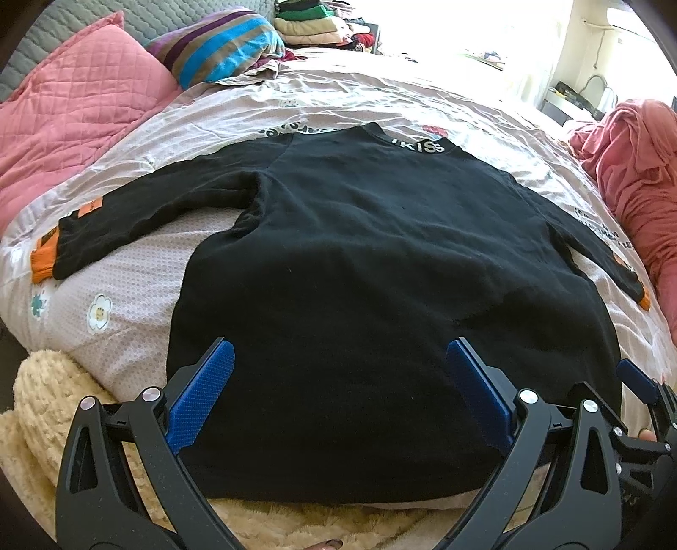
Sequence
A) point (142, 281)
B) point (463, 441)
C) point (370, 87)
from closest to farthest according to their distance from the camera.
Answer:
point (463, 441) → point (142, 281) → point (370, 87)

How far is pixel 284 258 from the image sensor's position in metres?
0.17

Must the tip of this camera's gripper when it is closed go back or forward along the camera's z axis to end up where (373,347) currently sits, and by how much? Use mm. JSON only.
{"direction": "forward", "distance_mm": 25}

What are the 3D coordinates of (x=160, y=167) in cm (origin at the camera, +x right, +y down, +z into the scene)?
(-25.3, -14.6, 28.7)

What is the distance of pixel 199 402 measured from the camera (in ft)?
0.26

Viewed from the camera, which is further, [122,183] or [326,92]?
[326,92]

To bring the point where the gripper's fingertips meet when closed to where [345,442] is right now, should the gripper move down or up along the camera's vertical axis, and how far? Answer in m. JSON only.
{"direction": "down", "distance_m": 0.063}

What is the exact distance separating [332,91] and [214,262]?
56.7 centimetres

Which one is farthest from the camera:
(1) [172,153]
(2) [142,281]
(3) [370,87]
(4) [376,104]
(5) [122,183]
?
(3) [370,87]

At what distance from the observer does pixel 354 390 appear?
141 mm

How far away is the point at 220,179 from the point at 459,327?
25.3cm

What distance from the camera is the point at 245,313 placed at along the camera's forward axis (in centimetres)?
14.9

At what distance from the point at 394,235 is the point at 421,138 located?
0.30 metres

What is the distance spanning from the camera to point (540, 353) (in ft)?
0.53

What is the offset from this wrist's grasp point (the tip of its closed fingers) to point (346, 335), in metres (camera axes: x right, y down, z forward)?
(0.006, 0.005, 0.027)

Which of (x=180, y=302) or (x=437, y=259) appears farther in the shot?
(x=437, y=259)

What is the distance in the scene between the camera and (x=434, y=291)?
18.0 cm

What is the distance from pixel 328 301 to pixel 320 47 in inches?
77.70

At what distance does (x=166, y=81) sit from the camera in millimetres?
459

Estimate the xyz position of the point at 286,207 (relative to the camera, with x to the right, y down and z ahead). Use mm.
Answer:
(-45, -55, 221)

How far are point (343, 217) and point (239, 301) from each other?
4.78 inches

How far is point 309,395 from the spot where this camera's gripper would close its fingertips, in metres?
0.04

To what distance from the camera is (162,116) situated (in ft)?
1.29

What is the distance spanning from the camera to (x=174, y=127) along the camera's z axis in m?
0.36

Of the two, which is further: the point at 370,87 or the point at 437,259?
the point at 370,87

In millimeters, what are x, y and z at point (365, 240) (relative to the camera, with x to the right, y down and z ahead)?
(21, -22, 200)

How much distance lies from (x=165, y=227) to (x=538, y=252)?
15.91 inches
